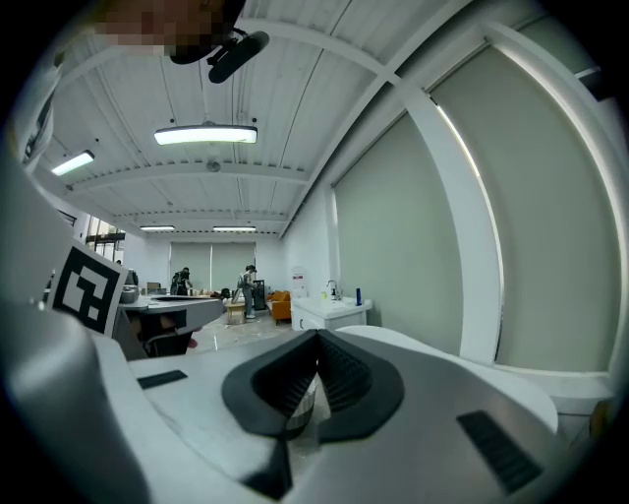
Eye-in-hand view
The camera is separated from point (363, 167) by 5 ft.
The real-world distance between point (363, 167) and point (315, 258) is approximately 5 ft.
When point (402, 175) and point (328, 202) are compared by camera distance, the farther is point (328, 202).
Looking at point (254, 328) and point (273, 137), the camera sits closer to point (273, 137).
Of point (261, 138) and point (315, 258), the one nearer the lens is point (261, 138).
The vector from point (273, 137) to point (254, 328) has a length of 12 ft.
